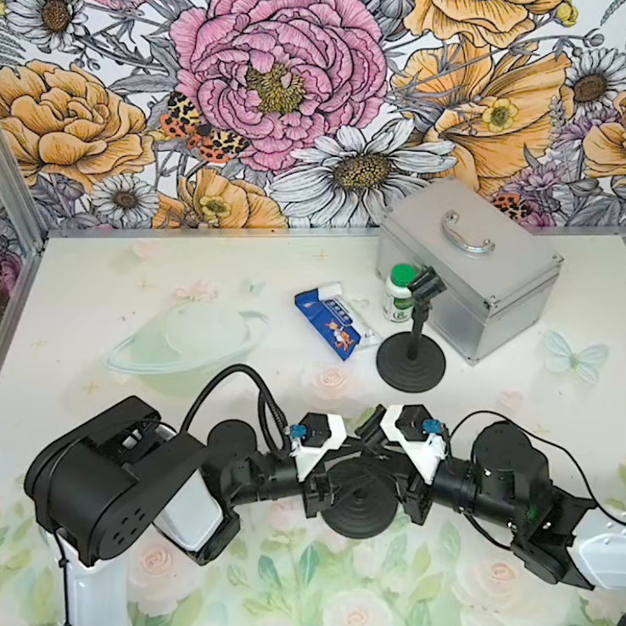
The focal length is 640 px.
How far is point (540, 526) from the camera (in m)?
0.667
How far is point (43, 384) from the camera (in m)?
1.036
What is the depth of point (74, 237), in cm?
126.8
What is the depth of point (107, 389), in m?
1.019
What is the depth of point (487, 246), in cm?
99.3
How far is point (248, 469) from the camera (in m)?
0.738
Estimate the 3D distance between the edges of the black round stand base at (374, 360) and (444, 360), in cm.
11.2
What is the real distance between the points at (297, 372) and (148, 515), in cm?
51.7
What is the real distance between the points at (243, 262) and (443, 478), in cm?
61.5
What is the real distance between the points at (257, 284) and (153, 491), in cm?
65.4
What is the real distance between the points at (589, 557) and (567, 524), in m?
0.041
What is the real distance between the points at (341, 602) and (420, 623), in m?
0.101
